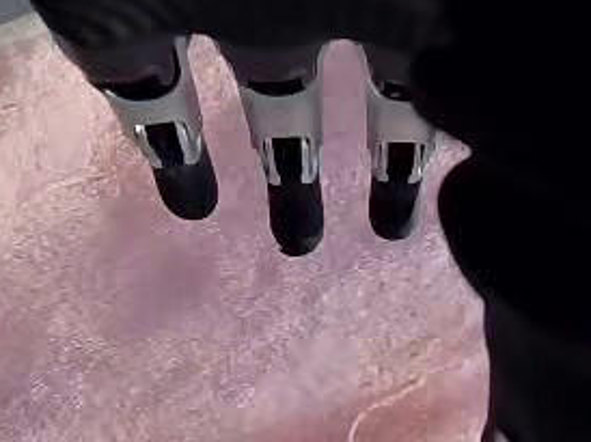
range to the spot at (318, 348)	10 inches
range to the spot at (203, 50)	9 inches
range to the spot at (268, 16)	3 inches
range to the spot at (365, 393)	10 inches
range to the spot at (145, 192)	10 inches
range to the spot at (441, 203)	3 inches
